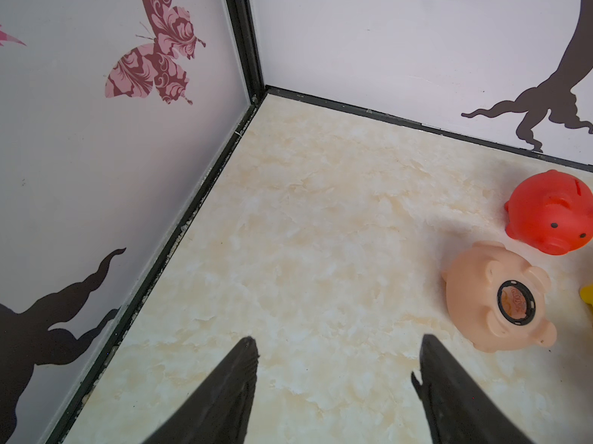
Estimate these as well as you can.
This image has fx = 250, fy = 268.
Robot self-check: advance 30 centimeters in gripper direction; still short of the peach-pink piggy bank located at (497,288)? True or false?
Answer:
false
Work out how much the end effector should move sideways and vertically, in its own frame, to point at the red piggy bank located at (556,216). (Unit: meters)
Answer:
right 0.304 / down 0.080
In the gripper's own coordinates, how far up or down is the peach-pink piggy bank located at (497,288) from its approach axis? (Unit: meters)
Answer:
down 0.115
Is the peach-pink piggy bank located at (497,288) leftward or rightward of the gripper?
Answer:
right
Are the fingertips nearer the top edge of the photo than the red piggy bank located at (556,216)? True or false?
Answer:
false
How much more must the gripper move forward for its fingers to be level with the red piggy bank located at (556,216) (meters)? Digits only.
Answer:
0.244
